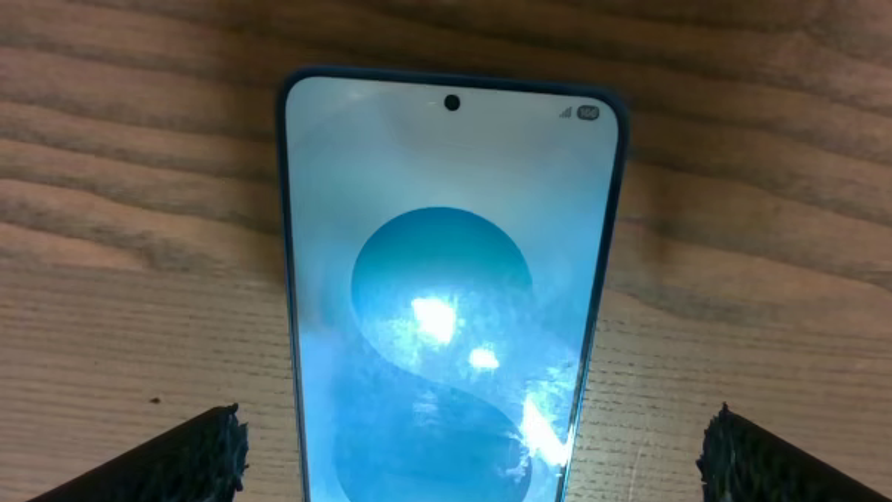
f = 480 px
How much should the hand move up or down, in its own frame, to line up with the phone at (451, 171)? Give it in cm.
4.5 centimetres up
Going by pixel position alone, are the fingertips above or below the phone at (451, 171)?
below
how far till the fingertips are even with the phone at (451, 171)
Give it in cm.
approx. 3.3 centimetres
